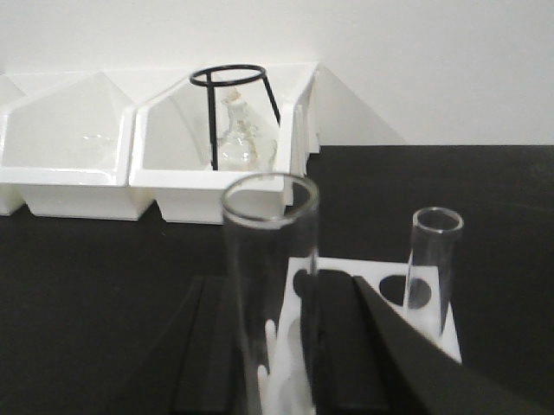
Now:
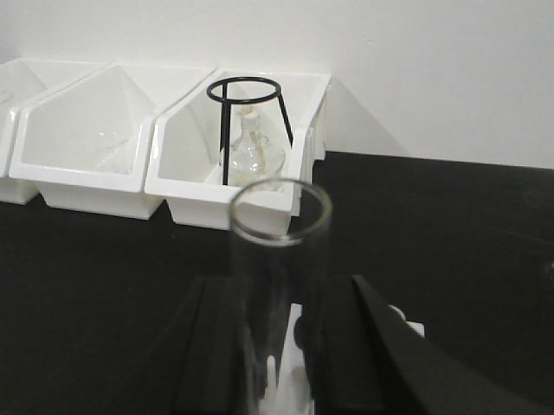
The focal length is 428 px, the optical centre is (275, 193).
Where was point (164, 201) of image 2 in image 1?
[153, 201]
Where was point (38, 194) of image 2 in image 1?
[23, 204]
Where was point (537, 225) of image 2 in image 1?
[548, 195]
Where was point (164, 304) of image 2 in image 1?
[154, 298]
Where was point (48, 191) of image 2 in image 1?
[33, 197]
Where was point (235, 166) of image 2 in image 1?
[226, 157]
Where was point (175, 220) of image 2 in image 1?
[165, 219]
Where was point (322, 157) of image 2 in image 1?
[316, 150]
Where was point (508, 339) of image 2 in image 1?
[531, 306]
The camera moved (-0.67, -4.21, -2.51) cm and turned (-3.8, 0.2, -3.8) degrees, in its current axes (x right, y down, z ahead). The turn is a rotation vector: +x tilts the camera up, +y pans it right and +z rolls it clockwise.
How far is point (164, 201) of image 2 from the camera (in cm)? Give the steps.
In image 1: (153, 201)
Lens distortion: small
Without the rotation = (153, 201) rotated by (3.8, -0.2, 3.8) degrees = (152, 164)
Disparity in y = 164 - 201 = -37 px
Pixels from centre = 164 - 193 = -29 px
Depth = (focal length · move down - pixels from centre · move ahead) / disparity = (428 · (-4.21) - (-29) · (-2.51)) / (-37) = (-1801.88 - 72.79) / (-37) = -1874.67 / (-37) = 50.7 cm
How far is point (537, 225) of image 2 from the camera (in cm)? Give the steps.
In image 1: (548, 195)
Lens distortion: small
Without the rotation = (548, 195) rotated by (3.8, -0.2, 3.8) degrees = (546, 185)
Disparity in y = 185 - 225 = -40 px
Pixels from centre = 185 - 193 = -8 px
Depth = (focal length · move down - pixels from centre · move ahead) / disparity = (428 · (-4.21) - (-8) · (-2.51)) / (-40) = (-1801.88 - 20.08) / (-40) = -1821.96 / (-40) = 45.5 cm
